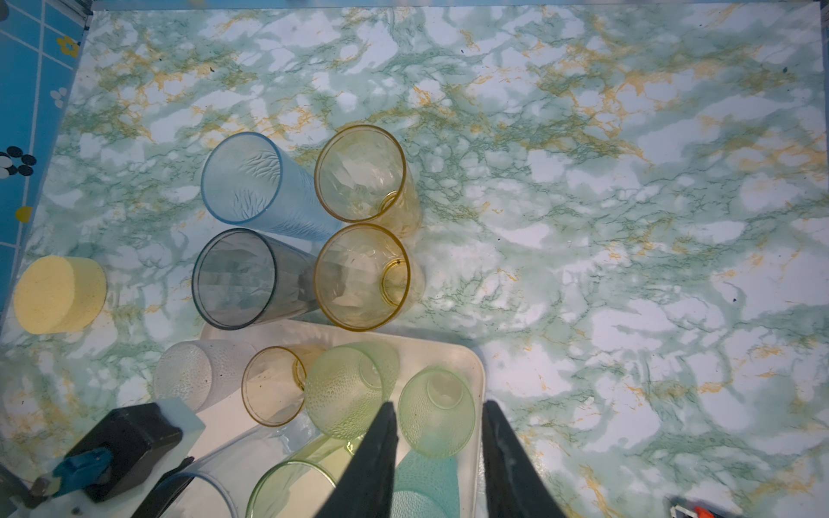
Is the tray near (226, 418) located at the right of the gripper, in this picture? No.
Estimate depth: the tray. 37.8 cm.
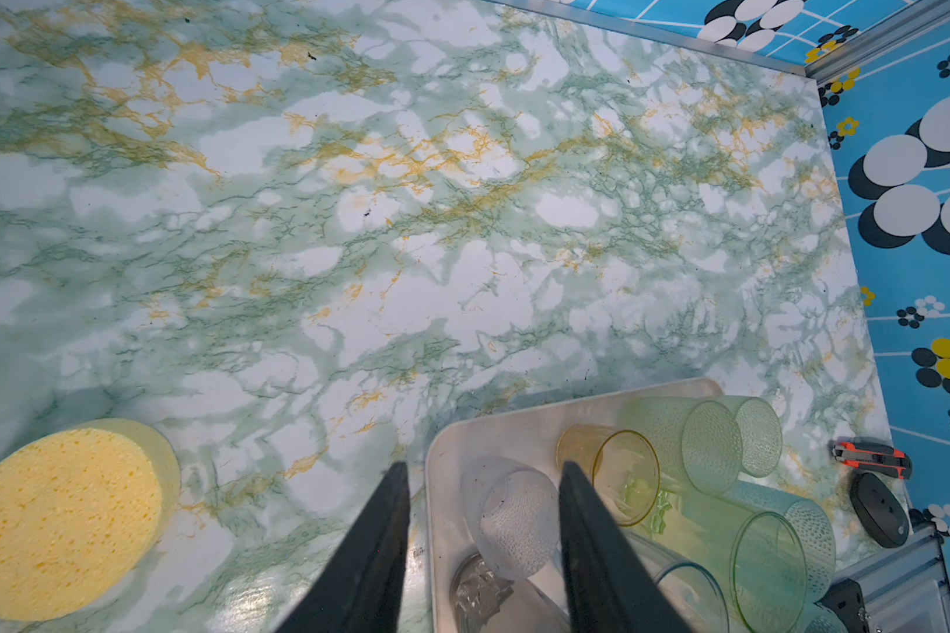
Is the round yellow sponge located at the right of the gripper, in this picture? No.
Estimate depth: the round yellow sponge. 24.9 cm.
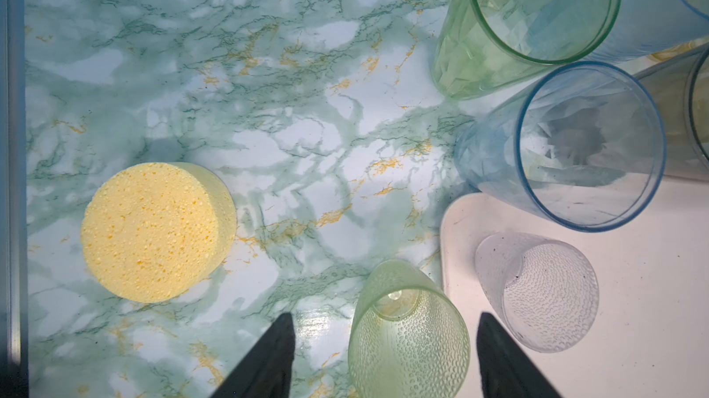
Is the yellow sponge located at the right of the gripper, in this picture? No.
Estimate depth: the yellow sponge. 23.3 cm.
